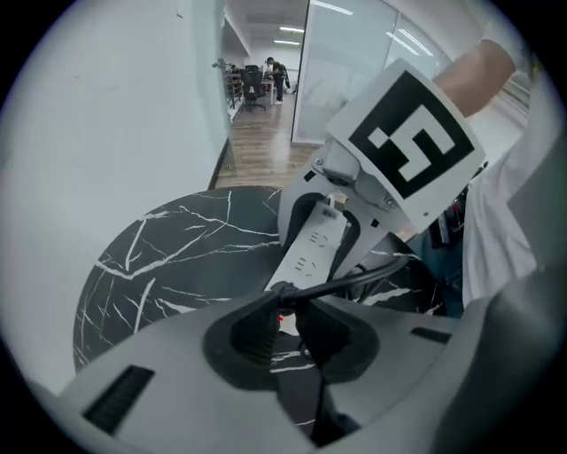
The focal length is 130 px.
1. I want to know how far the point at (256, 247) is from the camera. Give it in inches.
7.3 inches
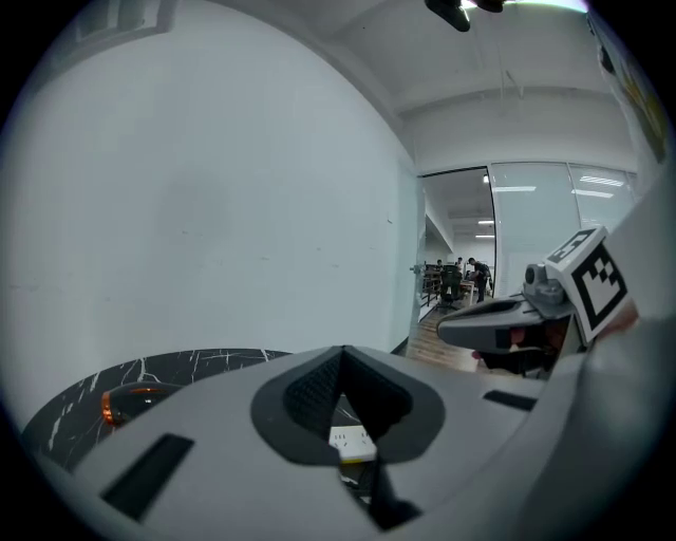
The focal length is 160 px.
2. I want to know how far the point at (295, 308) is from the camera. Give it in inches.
26.6 inches
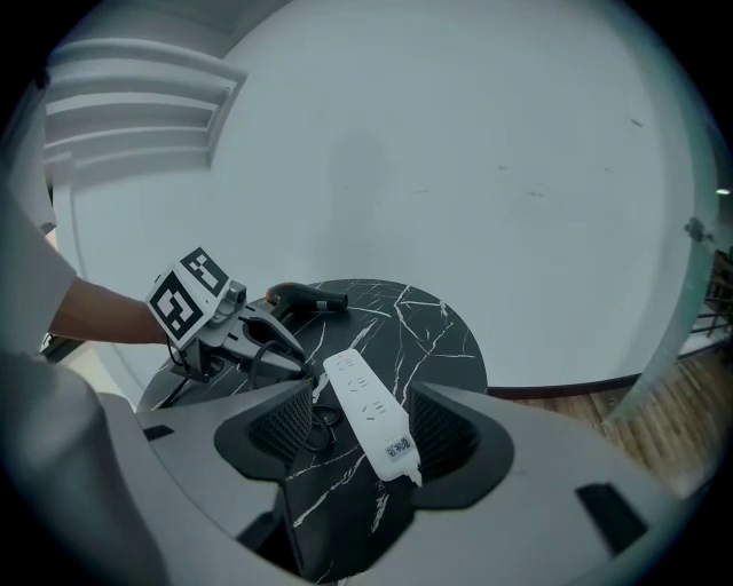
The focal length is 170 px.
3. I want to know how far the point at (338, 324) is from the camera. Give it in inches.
15.0 inches
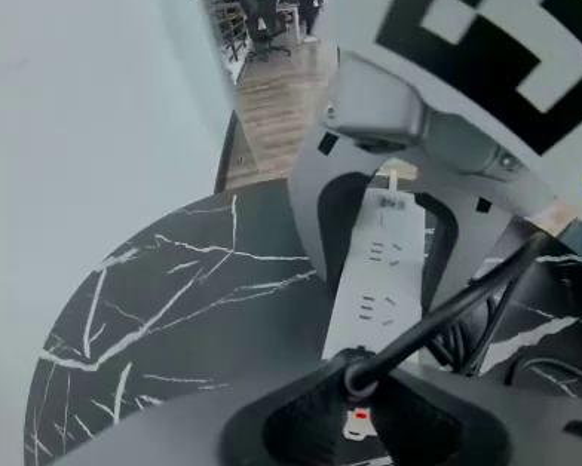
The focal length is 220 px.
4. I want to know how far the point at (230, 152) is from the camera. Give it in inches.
64.1 inches
